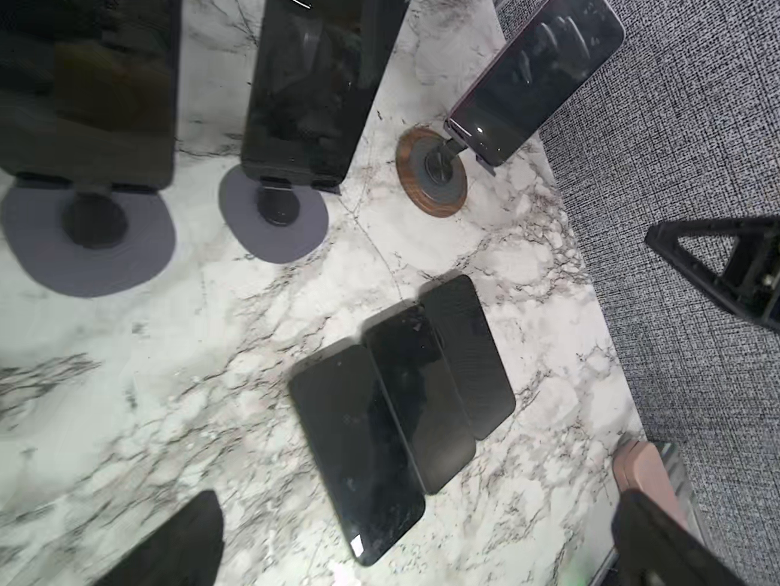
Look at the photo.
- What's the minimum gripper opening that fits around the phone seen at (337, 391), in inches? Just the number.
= 2.8
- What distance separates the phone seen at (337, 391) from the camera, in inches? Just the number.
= 12.3
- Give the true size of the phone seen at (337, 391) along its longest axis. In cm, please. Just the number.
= 14.6
